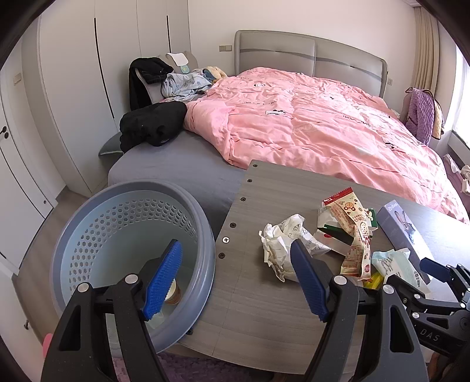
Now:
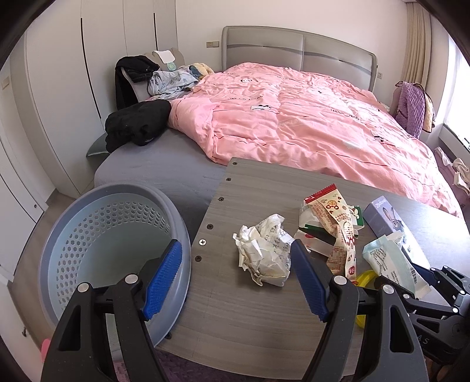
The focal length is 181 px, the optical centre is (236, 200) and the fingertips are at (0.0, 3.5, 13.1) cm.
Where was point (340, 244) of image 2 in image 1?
[357, 243]
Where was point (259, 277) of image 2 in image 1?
[282, 273]
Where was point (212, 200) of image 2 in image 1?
[234, 200]
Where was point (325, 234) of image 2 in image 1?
[342, 234]
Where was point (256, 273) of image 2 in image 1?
[280, 269]
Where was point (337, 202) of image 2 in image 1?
[354, 204]
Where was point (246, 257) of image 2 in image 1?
[271, 254]
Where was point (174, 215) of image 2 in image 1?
[199, 212]
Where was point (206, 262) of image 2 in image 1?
[229, 259]
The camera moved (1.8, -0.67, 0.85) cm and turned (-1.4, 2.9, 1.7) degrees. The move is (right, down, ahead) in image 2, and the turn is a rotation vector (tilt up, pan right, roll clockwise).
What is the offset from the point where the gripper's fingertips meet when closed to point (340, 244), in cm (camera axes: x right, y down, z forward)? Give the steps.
In image 1: (357, 243)
Lens distortion: large, but it has little effect on this depth
Corrected for the turn = (357, 243) rotated by (1.4, -2.9, -1.7) degrees = (345, 234)
Disparity in y = 234 - 244 = -10 px
Pixels from centre = 234 - 200 = 34 px
Depth = (focal length × move down - pixels from centre × move ahead) / disparity = (181 × (-0.67) - 34 × 0.85) / (-10) = (-121.27 - 28.9) / (-10) = -150.17 / (-10) = 15.0 cm
Right of the camera ≈ 10.0 cm
Down from the camera ≈ 4.3 cm
Offset = (right, down, depth) - fingertips = (10.0, 4.3, 15.0) - (0.0, 3.5, 13.1) = (10.0, 0.8, 1.9) cm
Would the fingertips close on that exact spot? no
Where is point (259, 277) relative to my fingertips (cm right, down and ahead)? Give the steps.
In image 1: (282, 273)
Lens distortion: too large to triangulate
Depth ≈ 16.6 cm
Right of the camera ≈ 2.3 cm
Down from the camera ≈ 7.6 cm
Offset = (right, down, depth) - fingertips = (2.3, 7.6, 16.6) - (0.0, 3.5, 13.1) = (2.3, 4.1, 3.5) cm
Would the fingertips close on that exact spot? no
